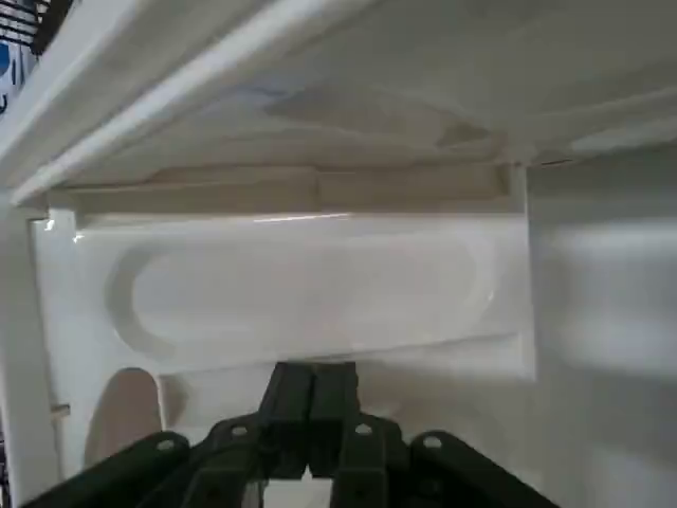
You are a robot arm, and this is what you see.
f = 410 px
> Need to know if the point at (65, 493) is further from the camera than the point at (0, 216). (yes/no)
No
> is the point at (256, 419) further away than 4 centimetres from cam
(yes/no)
Yes
> How far does the camera sit from the point at (122, 479) in cm? Roughly is fine. Tell me briefly.
About 9 centimetres from the camera.
> dist the point at (0, 216) to the point at (256, 419) in cm? Roughly is fine. Answer in a sentence.
That's roughly 13 centimetres.
